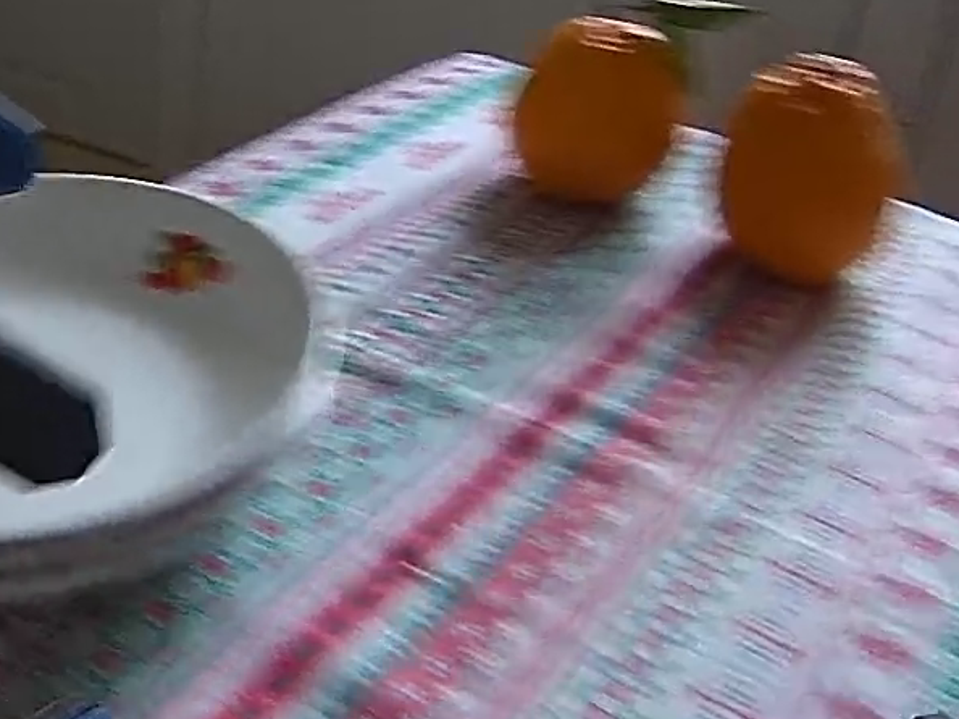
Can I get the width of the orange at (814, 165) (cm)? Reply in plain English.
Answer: 7.1 cm wide.
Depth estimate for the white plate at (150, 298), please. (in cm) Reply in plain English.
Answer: Roughly 37.9 cm.
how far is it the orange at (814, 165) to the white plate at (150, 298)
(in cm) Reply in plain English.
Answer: Just about 25.6 cm.
